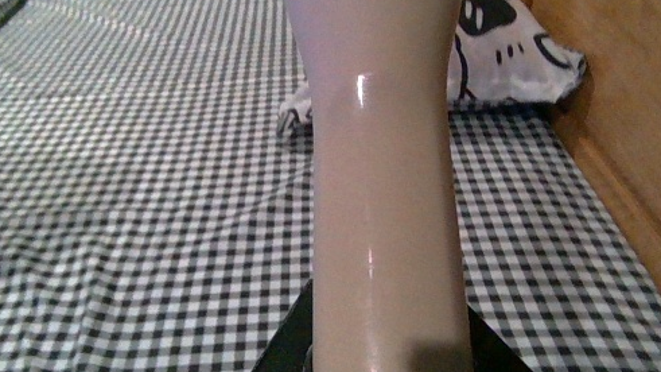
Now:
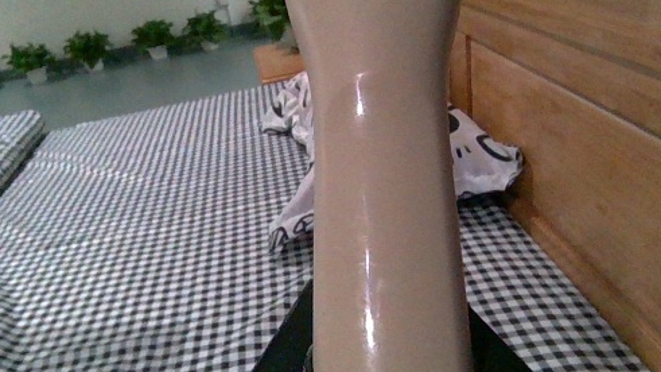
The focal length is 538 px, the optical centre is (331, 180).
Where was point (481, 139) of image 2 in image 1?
[539, 38]
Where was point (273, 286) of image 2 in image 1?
[277, 173]
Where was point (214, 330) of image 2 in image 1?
[206, 213]
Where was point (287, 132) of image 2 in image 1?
hidden
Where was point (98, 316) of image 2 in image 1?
[84, 179]
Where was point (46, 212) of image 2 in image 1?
[42, 58]
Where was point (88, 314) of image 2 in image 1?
[73, 176]
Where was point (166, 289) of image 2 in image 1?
[159, 159]
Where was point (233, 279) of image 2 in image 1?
[233, 159]
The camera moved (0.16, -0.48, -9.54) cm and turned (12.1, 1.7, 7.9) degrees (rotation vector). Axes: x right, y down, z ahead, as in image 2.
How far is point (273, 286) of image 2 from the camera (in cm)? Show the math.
In image 1: (277, 173)
Lens distortion: small
With the camera's turn undone = (277, 173) rotated by (-12.1, -1.7, -7.9) degrees = (267, 297)
Shift in y = 297 − 286 = 11 px
Pixels from centre = 297 − 180 = 117 px
Depth = (focal length × move down − pixels from centre × move ahead) ÷ shift = (538 × (-0.48) − 117 × (-9.54)) ÷ 11 = (-258.24 − (-1116.18)) ÷ 11 = 857.94 ÷ 11 = 78.0 cm
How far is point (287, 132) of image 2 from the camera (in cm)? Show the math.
In image 1: hidden, so can't triangulate
Estimated depth ≈ 119.7 cm
